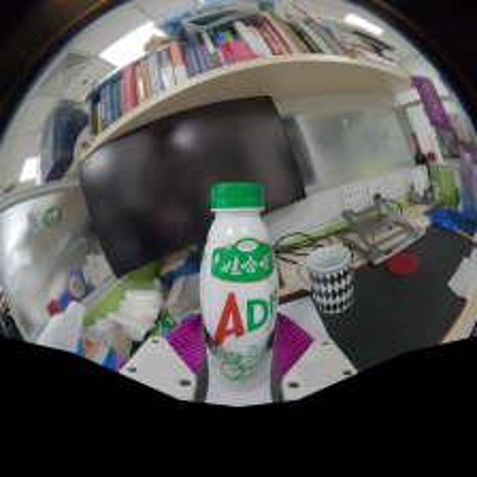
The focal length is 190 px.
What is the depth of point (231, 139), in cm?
40.2
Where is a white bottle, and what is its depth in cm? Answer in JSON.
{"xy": [239, 299], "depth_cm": 9.8}
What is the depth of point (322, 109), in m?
0.457
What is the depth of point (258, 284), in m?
0.099
